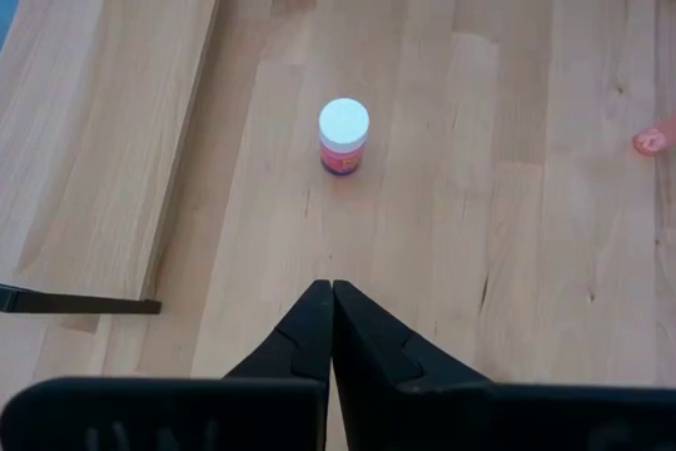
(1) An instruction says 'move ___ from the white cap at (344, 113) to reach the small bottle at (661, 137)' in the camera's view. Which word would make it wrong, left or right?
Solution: left
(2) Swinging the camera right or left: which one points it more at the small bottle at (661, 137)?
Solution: right
